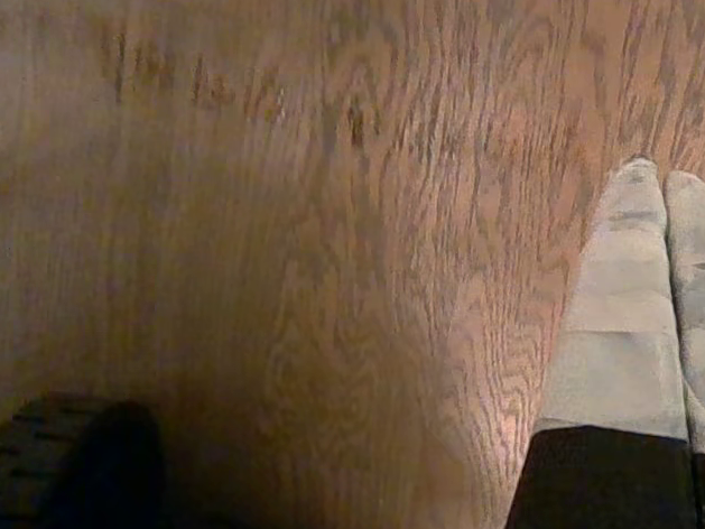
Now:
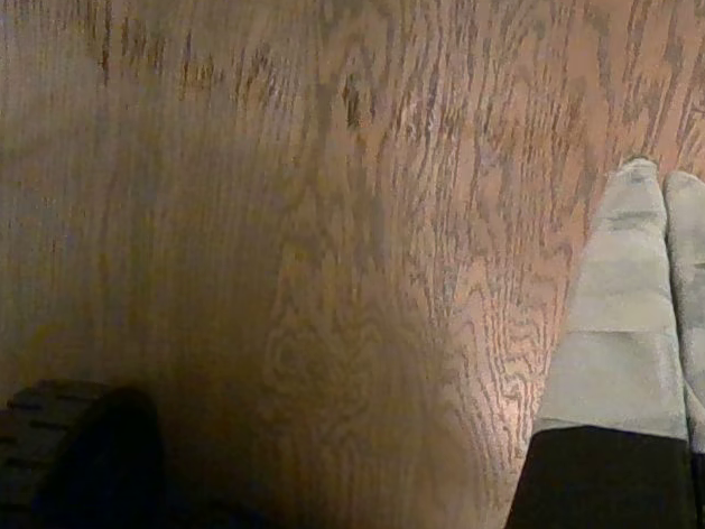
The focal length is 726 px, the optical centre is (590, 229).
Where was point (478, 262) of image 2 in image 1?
[477, 278]
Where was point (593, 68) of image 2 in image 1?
[589, 89]
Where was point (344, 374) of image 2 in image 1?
[344, 389]
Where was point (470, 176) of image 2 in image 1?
[470, 193]
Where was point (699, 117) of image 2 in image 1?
[692, 136]
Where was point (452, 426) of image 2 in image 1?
[450, 441]
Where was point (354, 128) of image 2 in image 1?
[358, 147]
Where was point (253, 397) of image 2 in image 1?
[254, 412]
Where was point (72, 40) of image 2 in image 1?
[87, 62]
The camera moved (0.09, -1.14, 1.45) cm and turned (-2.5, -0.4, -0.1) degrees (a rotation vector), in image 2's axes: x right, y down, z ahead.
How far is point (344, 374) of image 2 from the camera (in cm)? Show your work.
In image 1: (344, 389)
Lens distortion: small
Without the rotation = (344, 389) rotated by (2.5, 0.4, 0.1) degrees = (351, 355)
Parallax in y = 355 - 374 = -19 px
Pixels from centre = 355 - 229 = 126 px
Depth = (focal length * move down - pixels from centre * move ahead) / parallax = (726 * (-1.14) - 126 * 1.45) / (-19) = (-827.64 - 182.7) / (-19) = -1010.34 / (-19) = 53.2 cm
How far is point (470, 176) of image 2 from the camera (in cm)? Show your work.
In image 1: (470, 193)
Lens distortion: small
Without the rotation = (470, 193) rotated by (2.5, 0.4, 0.1) degrees = (475, 161)
Parallax in y = 161 - 176 = -15 px
Pixels from centre = 161 - 229 = -68 px
Depth = (focal length * move down - pixels from centre * move ahead) / parallax = (726 * (-1.14) - (-68) * 1.45) / (-15) = (-827.64 - (-98.6)) / (-15) = -729.04 / (-15) = 48.6 cm
